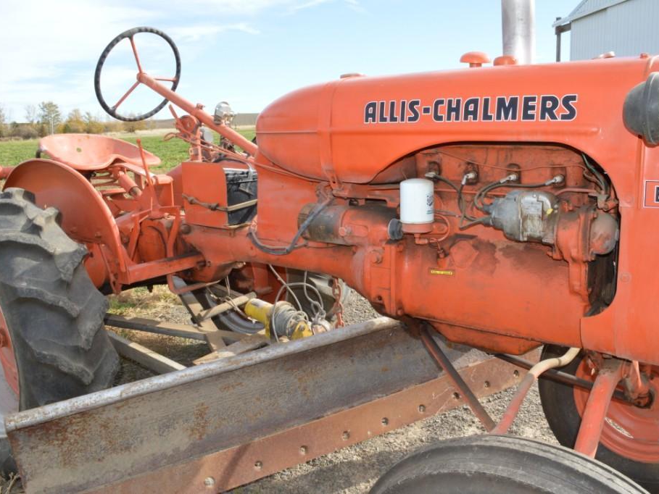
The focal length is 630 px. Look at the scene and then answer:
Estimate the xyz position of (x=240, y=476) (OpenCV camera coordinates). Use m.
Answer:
(-0.31, 0.79, 2.16)

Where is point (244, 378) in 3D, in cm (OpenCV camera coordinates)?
(-31, 48, 228)

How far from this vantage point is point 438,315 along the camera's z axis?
7.18ft

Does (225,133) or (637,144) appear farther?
(225,133)

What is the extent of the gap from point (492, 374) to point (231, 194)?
5.16 ft

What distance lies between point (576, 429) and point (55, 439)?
207 centimetres

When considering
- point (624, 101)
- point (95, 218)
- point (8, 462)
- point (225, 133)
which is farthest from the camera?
point (225, 133)

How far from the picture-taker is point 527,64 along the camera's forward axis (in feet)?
6.73

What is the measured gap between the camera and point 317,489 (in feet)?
8.79

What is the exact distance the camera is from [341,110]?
7.30 ft

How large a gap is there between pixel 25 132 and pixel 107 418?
185 feet

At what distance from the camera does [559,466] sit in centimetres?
149

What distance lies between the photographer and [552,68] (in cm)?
182

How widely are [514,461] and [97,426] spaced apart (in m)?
1.29

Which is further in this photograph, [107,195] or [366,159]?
[107,195]

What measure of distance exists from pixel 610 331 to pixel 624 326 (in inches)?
1.9

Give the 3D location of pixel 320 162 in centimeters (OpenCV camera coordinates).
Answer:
(-3, -31, 234)

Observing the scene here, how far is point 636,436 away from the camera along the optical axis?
8.53 feet

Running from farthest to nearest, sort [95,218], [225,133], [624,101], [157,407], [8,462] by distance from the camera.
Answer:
1. [225,133]
2. [95,218]
3. [8,462]
4. [157,407]
5. [624,101]

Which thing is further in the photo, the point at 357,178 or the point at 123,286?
the point at 123,286

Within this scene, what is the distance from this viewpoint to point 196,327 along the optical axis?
11.8ft

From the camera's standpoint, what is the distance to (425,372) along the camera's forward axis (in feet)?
8.81

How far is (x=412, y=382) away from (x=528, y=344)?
1.92 feet
